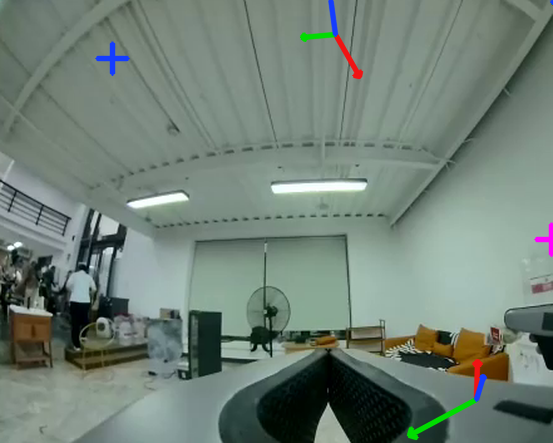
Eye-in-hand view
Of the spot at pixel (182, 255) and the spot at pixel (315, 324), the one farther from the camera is the spot at pixel (182, 255).
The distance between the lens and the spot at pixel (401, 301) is 9 ft.
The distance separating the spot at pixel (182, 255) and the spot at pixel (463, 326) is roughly 16 ft.
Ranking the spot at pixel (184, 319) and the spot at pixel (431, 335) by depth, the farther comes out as the spot at pixel (184, 319).
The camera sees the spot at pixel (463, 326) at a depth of 4 ft.
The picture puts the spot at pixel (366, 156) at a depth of 6 ft.
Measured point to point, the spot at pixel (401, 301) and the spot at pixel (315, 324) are 6 ft apart.
